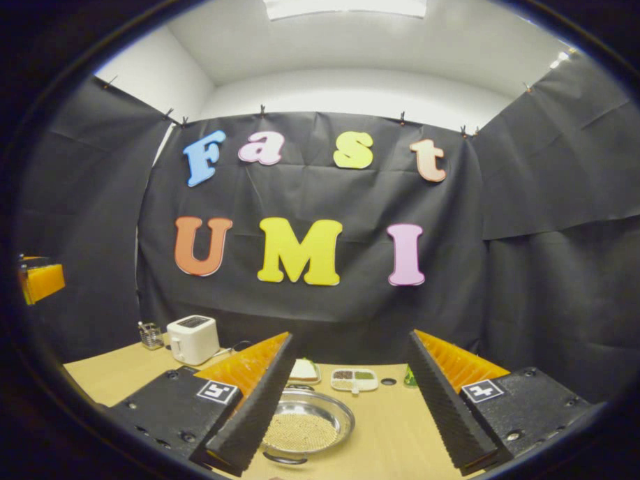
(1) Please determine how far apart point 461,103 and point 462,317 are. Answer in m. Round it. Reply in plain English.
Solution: distance from point 461,103 to point 462,317 is roughly 2.10 m
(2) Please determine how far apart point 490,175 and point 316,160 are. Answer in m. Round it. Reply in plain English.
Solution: distance from point 490,175 to point 316,160 is roughly 0.96 m
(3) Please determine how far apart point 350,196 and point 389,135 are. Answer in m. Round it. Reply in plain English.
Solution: distance from point 350,196 to point 389,135 is roughly 0.54 m
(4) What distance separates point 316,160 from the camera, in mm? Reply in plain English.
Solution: Point 316,160 appears at a camera distance of 1100 mm.
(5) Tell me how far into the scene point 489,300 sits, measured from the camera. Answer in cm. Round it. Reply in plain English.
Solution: The estimated depth of point 489,300 from the camera is 80 cm.
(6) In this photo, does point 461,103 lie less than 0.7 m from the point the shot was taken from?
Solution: No.
